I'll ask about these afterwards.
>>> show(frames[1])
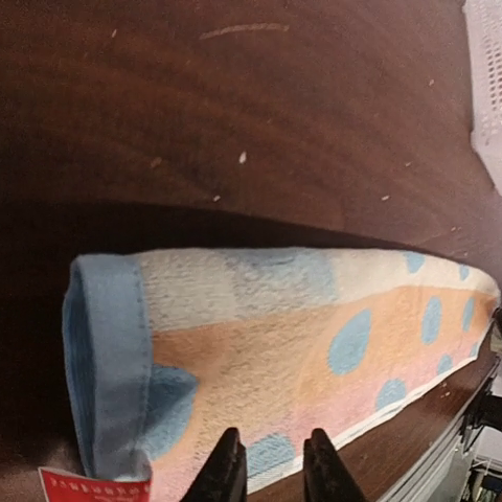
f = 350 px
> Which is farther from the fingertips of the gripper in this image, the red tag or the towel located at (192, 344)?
red tag
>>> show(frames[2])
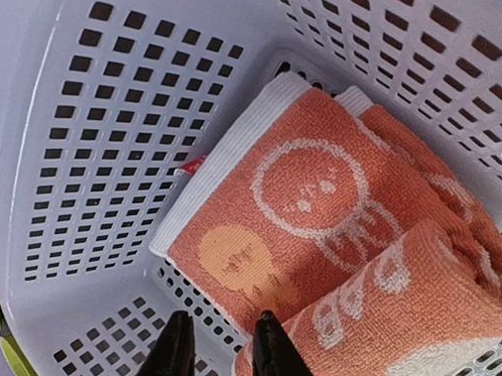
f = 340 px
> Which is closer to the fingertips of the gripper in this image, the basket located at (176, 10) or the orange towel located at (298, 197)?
orange towel
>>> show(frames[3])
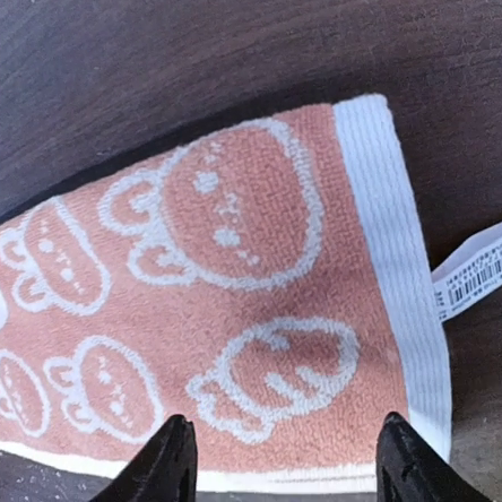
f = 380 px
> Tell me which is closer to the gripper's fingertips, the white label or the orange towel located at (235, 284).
orange towel
